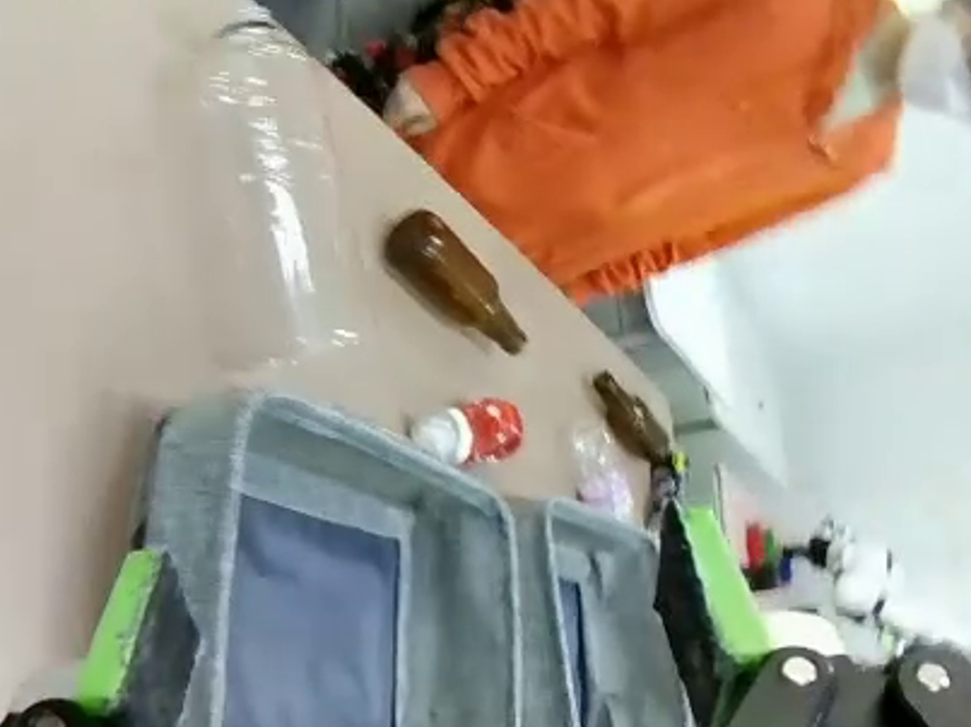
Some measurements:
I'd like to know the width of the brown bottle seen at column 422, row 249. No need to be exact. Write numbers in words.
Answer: Five centimetres
